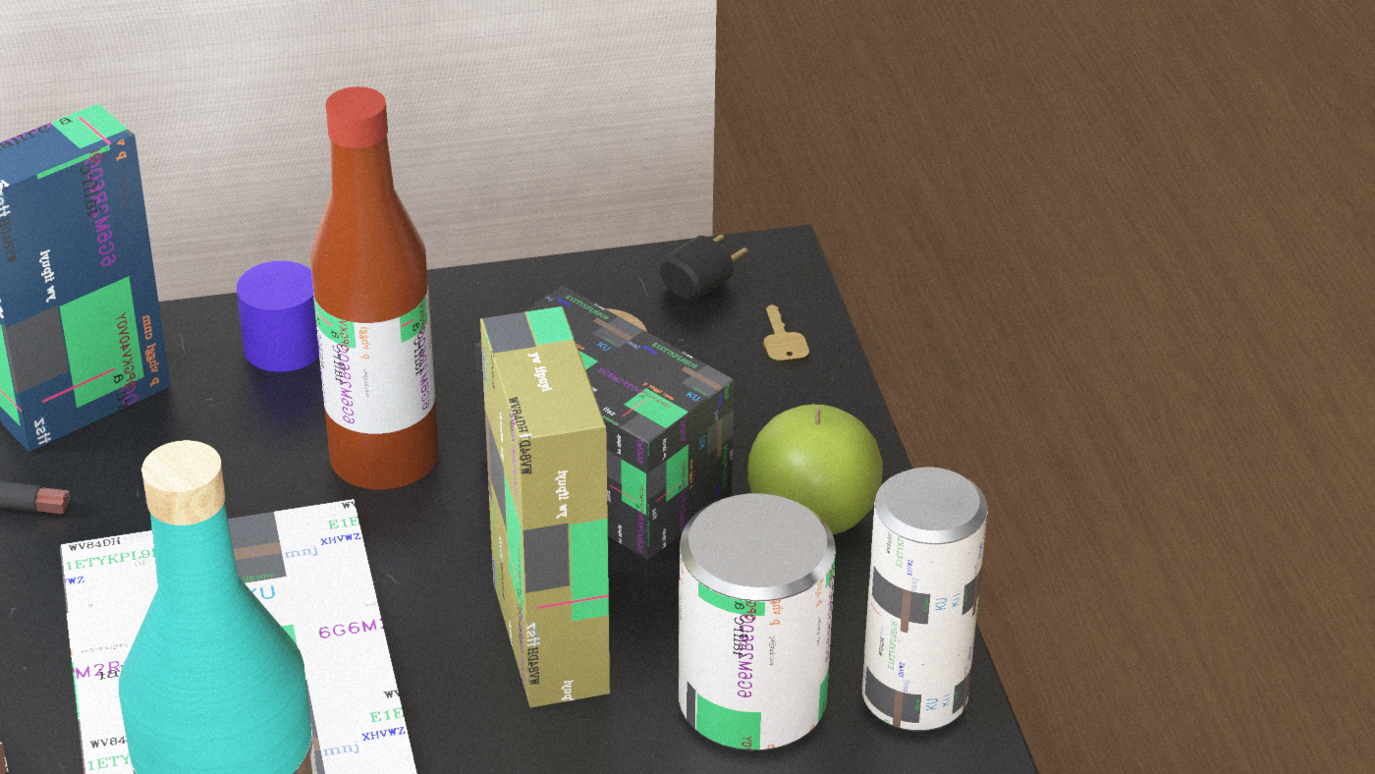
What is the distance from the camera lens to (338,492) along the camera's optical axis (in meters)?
1.507

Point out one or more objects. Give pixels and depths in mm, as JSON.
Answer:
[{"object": "can", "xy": [754, 621], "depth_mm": 1301}, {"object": "box", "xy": [547, 504], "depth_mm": 1300}]

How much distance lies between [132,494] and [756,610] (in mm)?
395

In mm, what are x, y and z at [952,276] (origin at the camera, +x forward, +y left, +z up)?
(3032, -289, 121)

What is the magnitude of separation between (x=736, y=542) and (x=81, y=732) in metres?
0.331

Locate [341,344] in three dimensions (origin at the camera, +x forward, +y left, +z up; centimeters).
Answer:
(144.9, 18.1, 2.2)

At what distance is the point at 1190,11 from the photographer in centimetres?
345.8

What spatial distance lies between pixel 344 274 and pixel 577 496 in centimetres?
20.3

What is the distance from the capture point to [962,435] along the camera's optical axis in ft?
9.272

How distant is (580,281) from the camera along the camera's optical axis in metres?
1.654

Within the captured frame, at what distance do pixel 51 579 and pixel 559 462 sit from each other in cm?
32.7

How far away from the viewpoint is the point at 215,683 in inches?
43.45

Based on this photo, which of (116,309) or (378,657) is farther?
(116,309)

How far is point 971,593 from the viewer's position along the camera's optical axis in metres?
1.323

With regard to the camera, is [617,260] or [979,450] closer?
[617,260]

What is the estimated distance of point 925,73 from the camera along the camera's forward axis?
3.344 meters

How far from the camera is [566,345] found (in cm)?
132.4
